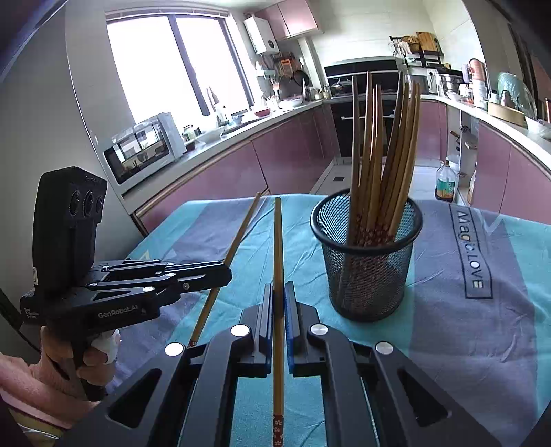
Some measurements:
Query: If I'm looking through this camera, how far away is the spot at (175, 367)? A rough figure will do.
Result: about 5 cm
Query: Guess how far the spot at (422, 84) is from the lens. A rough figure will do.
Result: about 124 cm
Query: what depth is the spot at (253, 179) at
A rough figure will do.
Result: about 108 cm
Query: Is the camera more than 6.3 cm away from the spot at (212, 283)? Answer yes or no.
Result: yes
